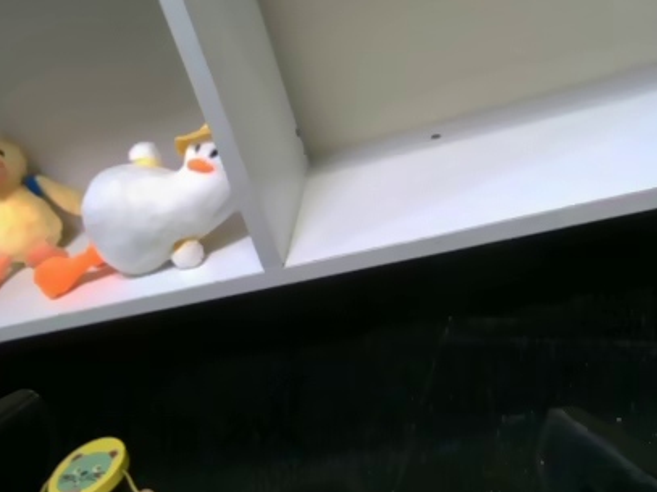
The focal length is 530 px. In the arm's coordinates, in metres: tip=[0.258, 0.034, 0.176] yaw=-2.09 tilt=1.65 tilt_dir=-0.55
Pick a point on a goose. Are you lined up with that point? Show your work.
Goose: pixel (150, 205)
Going straight down, the gripper lands: below the picture
Offset right in the picture ≈ -0.147 m
Offset up in the picture ≈ 0.260 m
Picture right, in the arm's axes = (cos(yaw), sin(yaw)) = (cos(-2.09), sin(-2.09)) = (-0.496, -0.868)
Picture up, in the arm's axes = (-sin(yaw), cos(yaw)) = (0.868, -0.496)
Move = offset right · picture right + offset up · picture up = -0.147 · (-0.496, -0.868) + 0.260 · (0.868, -0.496) = (0.299, -0.001) m
New position = tip + move = (0.258, 0.034) + (0.299, -0.001) = (0.557, 0.033) m
Length of the move = √(0.299² + (-0.001)²) = 0.299 m
Lined up (within 0.02 m)? 0.299 ≥ 0.02, so no
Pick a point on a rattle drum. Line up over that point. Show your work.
Rattle drum: pixel (86, 473)
Going straight down, the gripper lands: below the picture
Offset right in the picture ≈ -0.204 m
Offset up in the picture ≈ 0.132 m
Picture right, in the arm's axes = (cos(yaw), sin(yaw)) = (cos(-2.09), sin(-2.09)) = (-0.496, -0.868)
Picture up, in the arm's axes = (-sin(yaw), cos(yaw)) = (0.868, -0.496)
Move = offset right · picture right + offset up · picture up = -0.204 · (-0.496, -0.868) + 0.132 · (0.868, -0.496) = (0.216, 0.112) m
New position = tip + move = (0.258, 0.034) + (0.216, 0.112) = (0.474, 0.146) m
Length of the move = √(0.216² + 0.112²) = 0.243 m
Lined up before moving (within 0.02 m)? 0.243 ≥ 0.02, so no
